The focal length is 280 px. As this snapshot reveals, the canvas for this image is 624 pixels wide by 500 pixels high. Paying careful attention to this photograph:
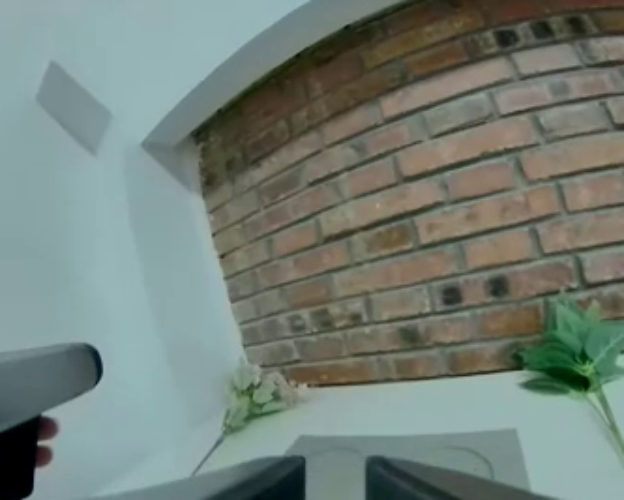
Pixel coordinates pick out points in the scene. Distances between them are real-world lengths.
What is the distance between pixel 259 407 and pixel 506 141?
626mm

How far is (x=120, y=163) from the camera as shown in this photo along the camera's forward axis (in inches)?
23.16

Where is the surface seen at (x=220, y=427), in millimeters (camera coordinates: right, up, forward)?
(-191, -344, 478)

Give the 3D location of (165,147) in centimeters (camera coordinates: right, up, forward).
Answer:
(-36.7, 27.1, 69.1)

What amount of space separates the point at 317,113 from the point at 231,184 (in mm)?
260

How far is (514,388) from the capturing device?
320 mm

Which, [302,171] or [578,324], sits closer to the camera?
[578,324]

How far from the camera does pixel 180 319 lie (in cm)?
58.4

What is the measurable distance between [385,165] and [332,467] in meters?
0.469

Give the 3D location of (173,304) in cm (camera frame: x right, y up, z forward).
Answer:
(-30.5, -10.9, 58.3)

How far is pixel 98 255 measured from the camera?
61.1cm

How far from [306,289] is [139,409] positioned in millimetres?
447

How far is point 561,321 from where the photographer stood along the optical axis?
0.981 feet

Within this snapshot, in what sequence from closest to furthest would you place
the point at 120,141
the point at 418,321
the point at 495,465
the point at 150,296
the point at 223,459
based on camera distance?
1. the point at 495,465
2. the point at 223,459
3. the point at 418,321
4. the point at 150,296
5. the point at 120,141

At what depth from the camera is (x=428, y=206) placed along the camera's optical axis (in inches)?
18.20

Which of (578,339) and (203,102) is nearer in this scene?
(578,339)

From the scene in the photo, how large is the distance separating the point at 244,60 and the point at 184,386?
65.5 cm

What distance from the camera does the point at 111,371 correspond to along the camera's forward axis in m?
0.502

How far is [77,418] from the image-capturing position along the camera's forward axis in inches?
16.17

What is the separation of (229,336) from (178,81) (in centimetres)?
58.5

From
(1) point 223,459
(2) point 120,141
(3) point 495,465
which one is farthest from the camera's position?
(2) point 120,141

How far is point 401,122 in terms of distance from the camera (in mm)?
484
